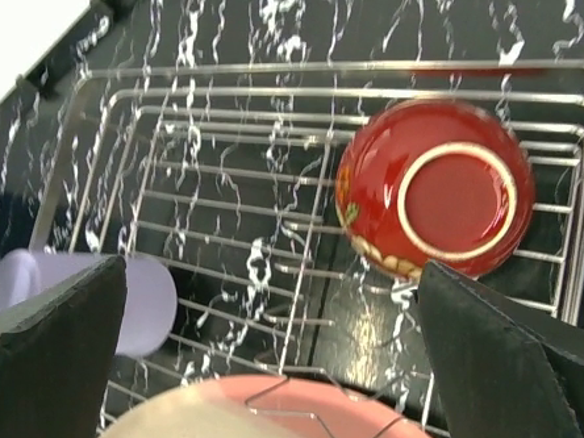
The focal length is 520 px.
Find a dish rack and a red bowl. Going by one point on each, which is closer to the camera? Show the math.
Dish rack: pixel (197, 167), depth ≈ 50.5 cm
Red bowl: pixel (434, 180), depth ≈ 26.1 cm
Comparison: 26.1 < 50.5
Closer to the camera: red bowl
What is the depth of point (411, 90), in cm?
40.8
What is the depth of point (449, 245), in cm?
26.2
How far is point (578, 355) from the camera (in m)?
0.078
